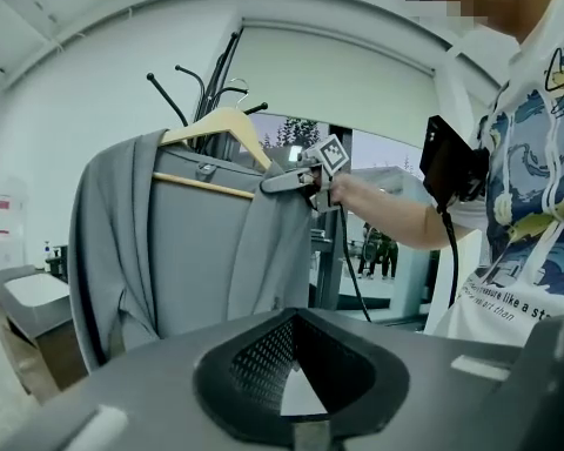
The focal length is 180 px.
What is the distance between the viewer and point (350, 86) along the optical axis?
0.854m

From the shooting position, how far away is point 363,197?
1.247 feet

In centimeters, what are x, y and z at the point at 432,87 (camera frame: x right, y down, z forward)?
(114.3, -108.1, 87.6)

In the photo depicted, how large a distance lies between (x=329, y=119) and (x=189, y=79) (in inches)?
28.97

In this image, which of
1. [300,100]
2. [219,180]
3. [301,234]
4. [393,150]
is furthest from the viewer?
[393,150]

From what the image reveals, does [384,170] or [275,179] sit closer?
[275,179]

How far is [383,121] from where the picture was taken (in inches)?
34.02

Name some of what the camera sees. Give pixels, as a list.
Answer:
- garment (190,255)

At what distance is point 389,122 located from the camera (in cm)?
86.5

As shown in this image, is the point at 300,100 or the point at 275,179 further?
the point at 300,100

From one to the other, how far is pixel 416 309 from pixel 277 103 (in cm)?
182.1

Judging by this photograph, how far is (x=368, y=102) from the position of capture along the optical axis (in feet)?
2.818

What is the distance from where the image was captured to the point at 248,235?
36.4cm

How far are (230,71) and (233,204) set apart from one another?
102.0 centimetres

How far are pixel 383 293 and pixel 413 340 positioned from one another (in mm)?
1446

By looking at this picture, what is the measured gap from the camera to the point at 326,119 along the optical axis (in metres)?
0.856

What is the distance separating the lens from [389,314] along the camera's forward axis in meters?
1.179

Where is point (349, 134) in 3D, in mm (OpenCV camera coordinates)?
(383, -529, 911)
